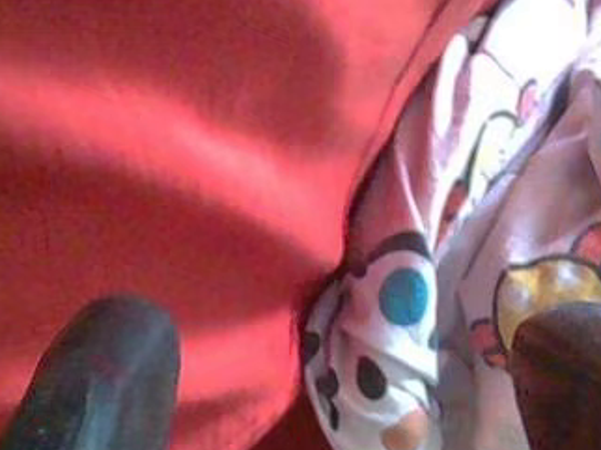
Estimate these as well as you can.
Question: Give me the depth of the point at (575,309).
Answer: Estimated at 9.6 centimeters.

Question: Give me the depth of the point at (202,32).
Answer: Estimated at 14.0 centimeters.

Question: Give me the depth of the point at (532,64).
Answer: Estimated at 46.1 centimeters.

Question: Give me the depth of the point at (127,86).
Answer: Estimated at 13.6 centimeters.

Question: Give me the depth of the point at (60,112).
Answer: Estimated at 12.4 centimeters.

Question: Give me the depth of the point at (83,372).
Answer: Estimated at 7.5 centimeters.

